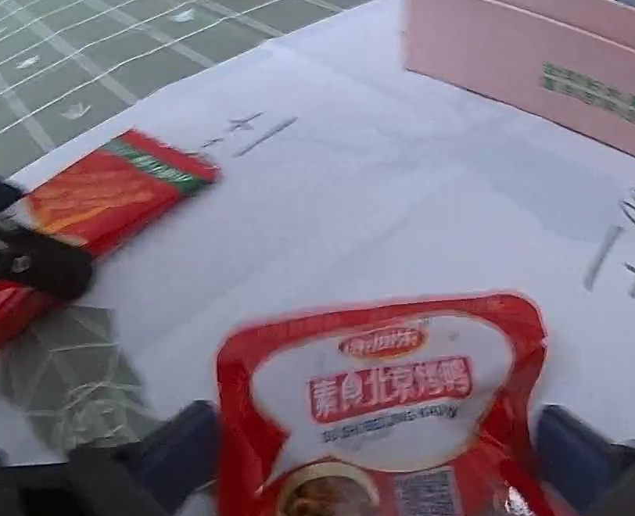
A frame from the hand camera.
- the surface at x=575, y=438 depth: 10 cm
- the surface at x=282, y=362 depth from viewpoint: 13 cm
- dist the surface at x=279, y=478 to the surface at x=125, y=61: 28 cm
- the surface at x=279, y=478 z-depth: 12 cm
- distance from camera to the surface at x=601, y=399: 16 cm
- dist the surface at x=282, y=362 to the surface at x=155, y=314: 7 cm
- the surface at x=381, y=419 / the surface at x=601, y=399 distance: 8 cm
